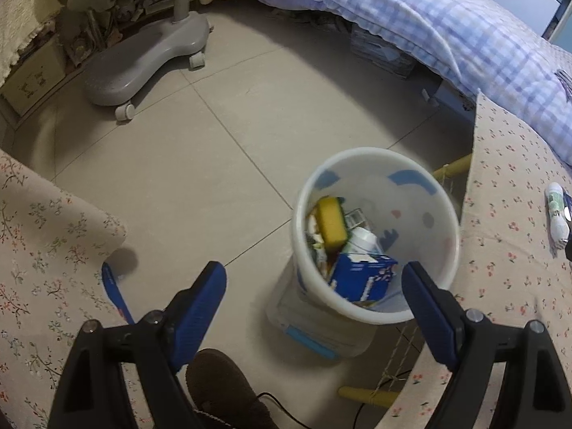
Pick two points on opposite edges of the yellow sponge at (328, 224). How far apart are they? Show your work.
Physical size: about 3.3 cm
Opposite edges: (318, 227), (344, 220)
Apparent size = sqrt((344 - 318)^2 + (227 - 220)^2) = 27 px
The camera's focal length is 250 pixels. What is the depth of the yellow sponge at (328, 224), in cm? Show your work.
Depth = focal length * physical size / apparent size = 250 * 3.3 / 27 = 30.6 cm
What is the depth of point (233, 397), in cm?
29.5
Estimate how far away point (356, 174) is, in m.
0.300
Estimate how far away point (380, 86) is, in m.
0.807
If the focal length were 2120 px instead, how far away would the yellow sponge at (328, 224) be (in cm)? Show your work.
Depth = focal length * physical size / apparent size = 2120 * 3.3 / 27 = 259.1 cm
